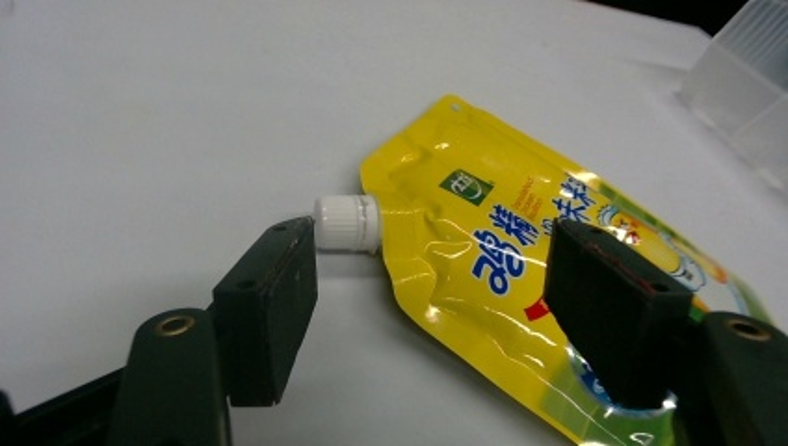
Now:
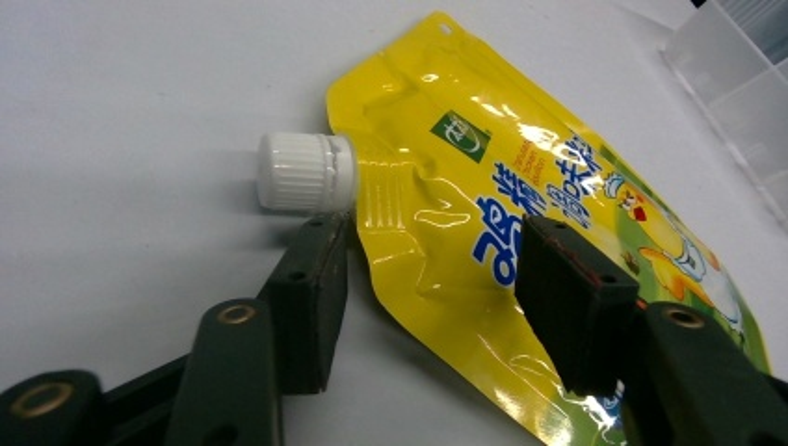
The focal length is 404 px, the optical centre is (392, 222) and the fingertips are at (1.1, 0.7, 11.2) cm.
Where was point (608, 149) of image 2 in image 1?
[608, 187]
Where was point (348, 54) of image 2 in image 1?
[378, 136]
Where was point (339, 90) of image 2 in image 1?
[369, 163]
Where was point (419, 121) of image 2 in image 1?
[431, 179]
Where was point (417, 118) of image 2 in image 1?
[429, 177]
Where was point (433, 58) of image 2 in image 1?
[445, 131]
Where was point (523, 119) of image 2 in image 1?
[522, 170]
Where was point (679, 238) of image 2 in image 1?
[676, 256]
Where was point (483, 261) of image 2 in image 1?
[481, 276]
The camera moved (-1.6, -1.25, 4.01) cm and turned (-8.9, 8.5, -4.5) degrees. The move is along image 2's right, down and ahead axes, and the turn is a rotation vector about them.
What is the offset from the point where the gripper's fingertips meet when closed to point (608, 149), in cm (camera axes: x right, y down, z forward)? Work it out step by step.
In image 1: (608, 187)
Lens distortion: small
With the camera's turn undone = (608, 187) rotated by (8.9, -8.5, 4.5) degrees = (544, 141)
Shift in x = 544 - 608 = -64 px
Pixels from centre = 544 - 392 = 152 px
Depth = (focal length × move right - pixels from centre × move ahead) / shift = (404 × (-1.6) - 152 × 4.01) / (-64) = (-646.4 - 609.52) / (-64) = -1255.92 / (-64) = 19.6 cm
Right of the camera = (x - centre x) × depth / focal length = (608 - 392) × 19.6 / 404 = 10.5 cm
Down from the camera = (y - centre y) × depth / focal length = (149 - 222) × 19.6 / 404 = -3.5 cm
From the fingertips = (right, down, depth) - fingertips = (10.5, -3.5, 19.6) - (1.1, 0.7, 11.2) = (9.4, -4.2, 8.4) cm
Between the fingers? no
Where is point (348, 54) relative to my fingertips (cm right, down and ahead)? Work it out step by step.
In image 1: (378, 136)
Lens distortion: small
With the camera's turn undone = (378, 136) rotated by (8.9, -8.5, 4.5) degrees = (325, 62)
Shift in x = 325 - 348 = -23 px
Pixels from centre = 325 - 392 = -67 px
Depth = (focal length × move right - pixels from centre × move ahead) / shift = (404 × (-1.6) - (-67) × 4.01) / (-23) = (-646.4 - (-268.67)) / (-23) = -377.73 / (-23) = 16.4 cm
Right of the camera = (x - centre x) × depth / focal length = (348 - 392) × 16.4 / 404 = -1.8 cm
Down from the camera = (y - centre y) × depth / focal length = (54 - 222) × 16.4 / 404 = -6.8 cm
From the fingertips = (right, down, depth) - fingertips = (-1.8, -6.8, 16.4) - (1.1, 0.7, 11.2) = (-2.9, -7.5, 5.2) cm
Between the fingers? no
